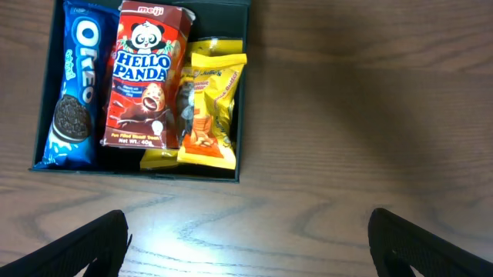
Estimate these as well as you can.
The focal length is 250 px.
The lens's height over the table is 320 millimetres.
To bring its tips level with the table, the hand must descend 223 millimetres.
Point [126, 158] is 20 millimetres above the table.
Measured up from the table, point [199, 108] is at 91 millimetres.
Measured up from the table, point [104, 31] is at 72 millimetres.
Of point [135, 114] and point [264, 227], point [264, 227] is lower.
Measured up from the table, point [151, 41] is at 95 millimetres.
